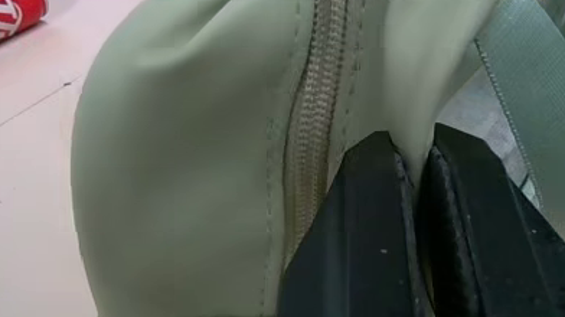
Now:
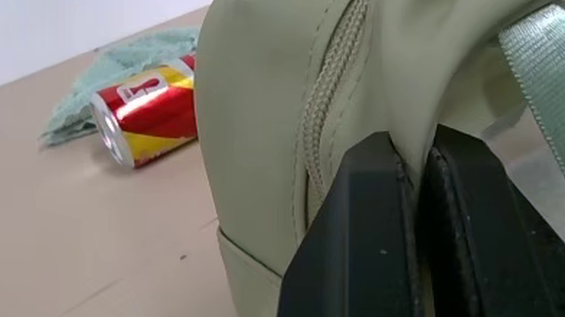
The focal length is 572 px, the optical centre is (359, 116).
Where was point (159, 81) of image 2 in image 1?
out of view
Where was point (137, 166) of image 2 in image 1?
out of view
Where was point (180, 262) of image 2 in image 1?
out of view
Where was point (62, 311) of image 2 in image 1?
out of view
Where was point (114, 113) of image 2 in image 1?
out of view
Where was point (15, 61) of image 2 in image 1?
out of view
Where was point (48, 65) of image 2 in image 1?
out of view
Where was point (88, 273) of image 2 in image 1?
out of view
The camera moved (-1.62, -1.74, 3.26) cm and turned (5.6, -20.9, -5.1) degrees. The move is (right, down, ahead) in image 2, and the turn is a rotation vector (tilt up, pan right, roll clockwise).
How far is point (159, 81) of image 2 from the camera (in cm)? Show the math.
Match in image 1: out of view, so can't triangulate
Depth by eye ≈ 37.5 cm
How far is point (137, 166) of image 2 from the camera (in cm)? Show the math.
Match in image 1: out of view, so can't triangulate
Depth by eye ≈ 37.9 cm
